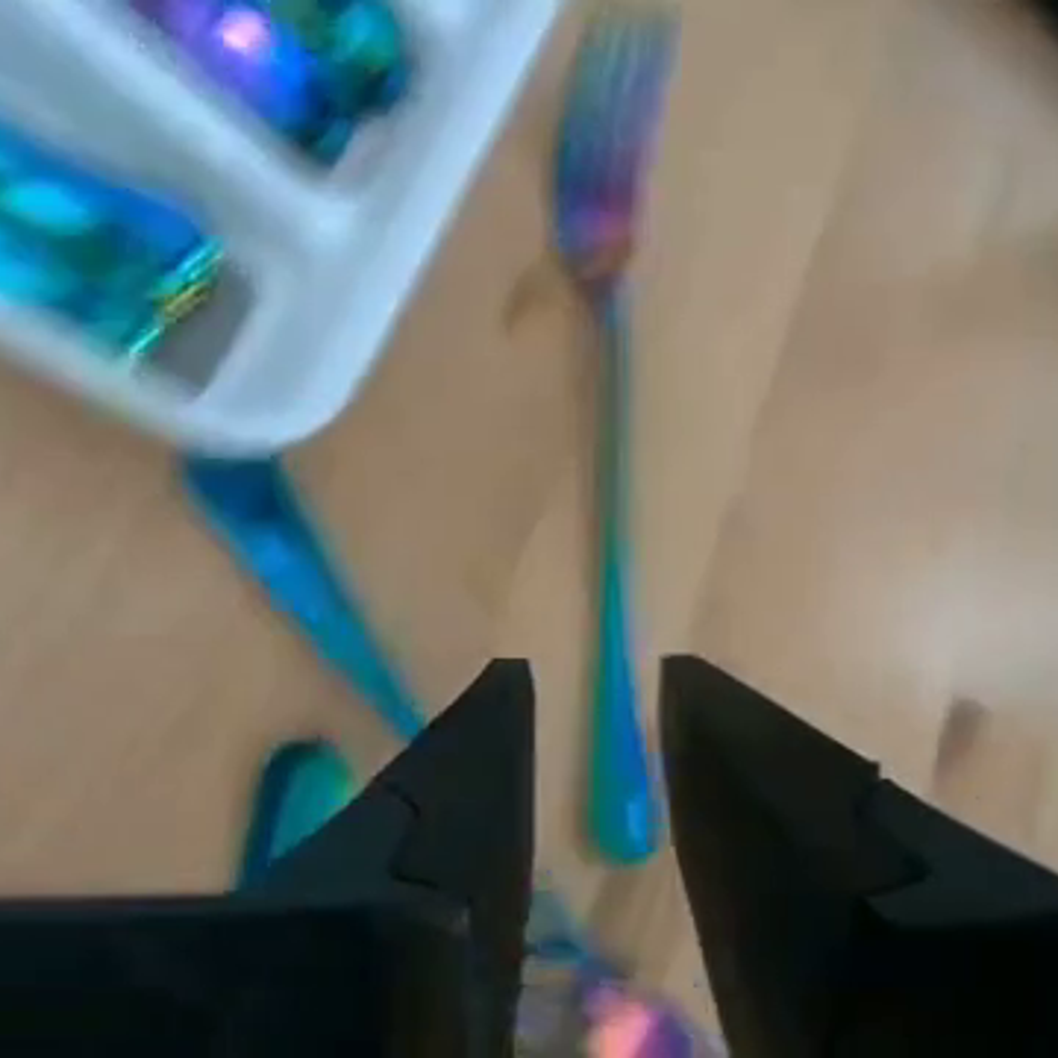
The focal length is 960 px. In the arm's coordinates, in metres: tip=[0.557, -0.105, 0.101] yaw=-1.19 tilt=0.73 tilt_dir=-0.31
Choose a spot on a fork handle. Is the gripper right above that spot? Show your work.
Fork handle: at (609, 589)
Going straight down, the gripper lands at: (332, 713)
Error right in the picture ≈ 0.065 m
Error up in the picture ≈ 0.029 m
Picture right, in the arm's axes = (cos(yaw), sin(yaw)) = (cos(-1.19), sin(-1.19)) = (0.372, -0.928)
Picture up, in the arm's axes = (-sin(yaw), cos(yaw)) = (0.928, 0.372)
Move = error right × picture right + error up × picture up = 0.065 × (0.372, -0.928) + 0.029 × (0.928, 0.372) = (0.051, -0.050) m
Goal = tip + move = (0.557, -0.105) + (0.051, -0.050) = (0.608, -0.155) m
Distance to move = √(0.051² + (-0.050)²) = 0.071 m
Lined up (within 0.02 m)? 0.071 ≥ 0.02, so no
